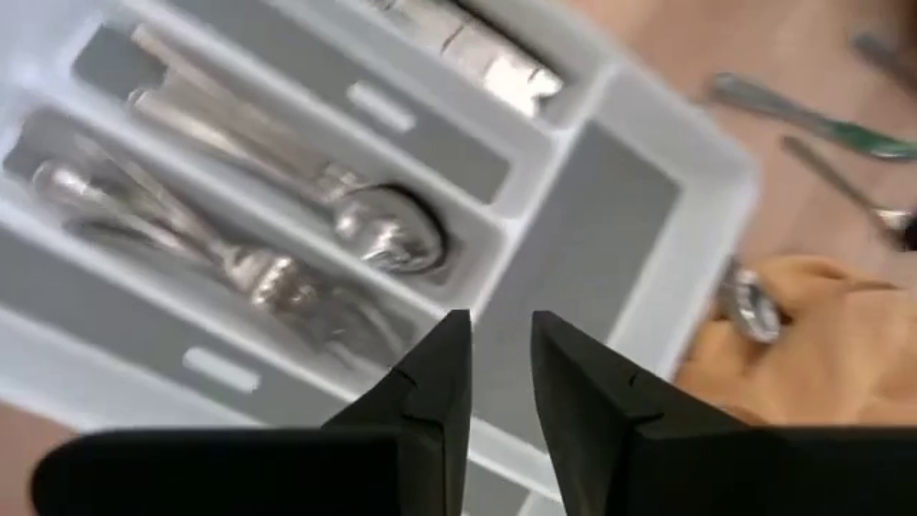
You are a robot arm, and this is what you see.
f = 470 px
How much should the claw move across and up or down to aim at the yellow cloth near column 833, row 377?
Right by 23.8 centimeters and down by 12.4 centimeters.

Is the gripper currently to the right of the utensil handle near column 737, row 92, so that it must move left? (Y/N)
N.

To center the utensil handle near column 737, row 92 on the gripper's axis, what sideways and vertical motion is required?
Right by 20.0 centimeters and up by 5.0 centimeters.

